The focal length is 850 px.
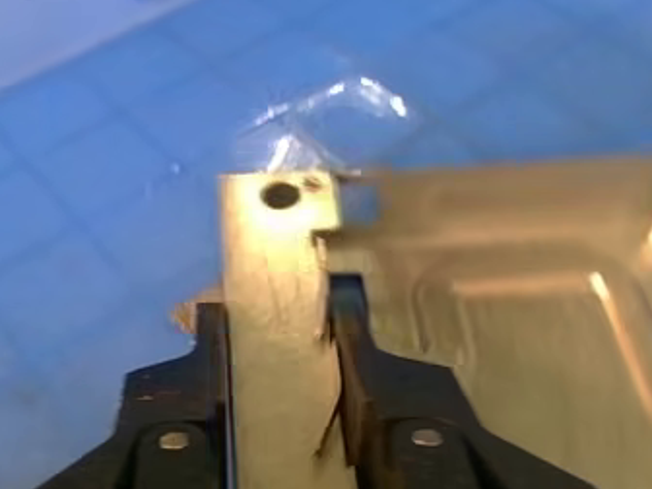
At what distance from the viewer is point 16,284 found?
28.3 cm

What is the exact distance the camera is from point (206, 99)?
351mm

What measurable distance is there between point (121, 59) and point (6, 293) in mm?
134

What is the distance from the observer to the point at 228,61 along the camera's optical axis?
370mm

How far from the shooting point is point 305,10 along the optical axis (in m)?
0.395

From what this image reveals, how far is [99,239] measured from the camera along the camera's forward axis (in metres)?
0.297

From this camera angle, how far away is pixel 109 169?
32.3cm

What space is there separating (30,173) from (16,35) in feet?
0.215

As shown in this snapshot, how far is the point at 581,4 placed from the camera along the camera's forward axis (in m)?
0.395

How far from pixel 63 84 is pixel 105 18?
0.120ft

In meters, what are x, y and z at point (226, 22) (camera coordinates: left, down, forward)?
(0.046, -0.100, 0.389)

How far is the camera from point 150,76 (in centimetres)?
36.1

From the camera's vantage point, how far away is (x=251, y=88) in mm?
356

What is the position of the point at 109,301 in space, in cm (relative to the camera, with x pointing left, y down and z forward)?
(7.3, 1.9, 27.8)

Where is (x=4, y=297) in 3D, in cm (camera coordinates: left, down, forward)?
(11.1, 1.8, 27.9)
